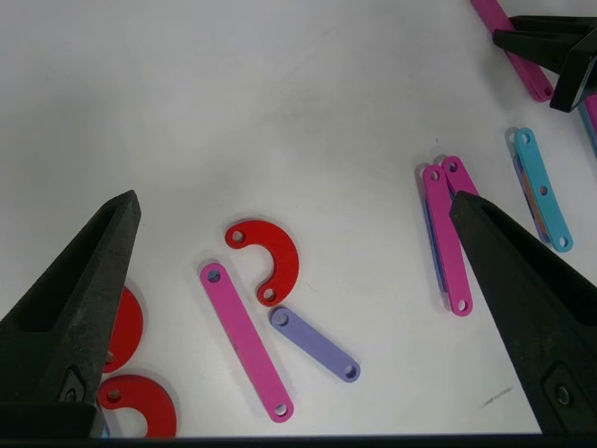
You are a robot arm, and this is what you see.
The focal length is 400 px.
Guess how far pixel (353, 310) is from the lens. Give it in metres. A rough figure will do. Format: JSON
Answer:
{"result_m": 0.33}
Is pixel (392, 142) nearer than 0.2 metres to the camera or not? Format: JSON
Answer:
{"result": false}
